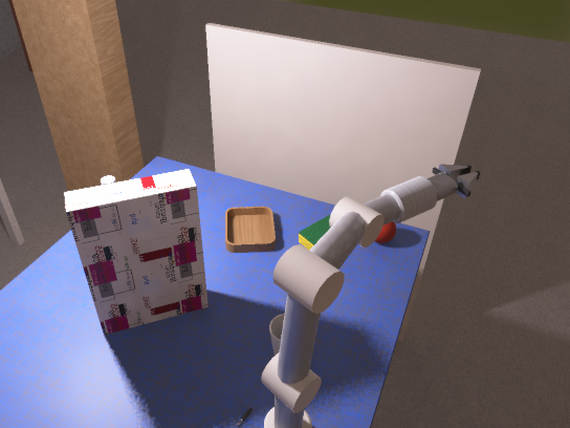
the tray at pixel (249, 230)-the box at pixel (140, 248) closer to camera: the box
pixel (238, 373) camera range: 91.7 centimetres
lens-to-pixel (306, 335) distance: 64.4 centimetres
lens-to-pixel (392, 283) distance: 110.5 centimetres
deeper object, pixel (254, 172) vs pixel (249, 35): pixel (254, 172)
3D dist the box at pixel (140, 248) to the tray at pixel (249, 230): 38.6 centimetres
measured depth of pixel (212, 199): 131.6 centimetres
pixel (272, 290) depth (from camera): 107.8 centimetres
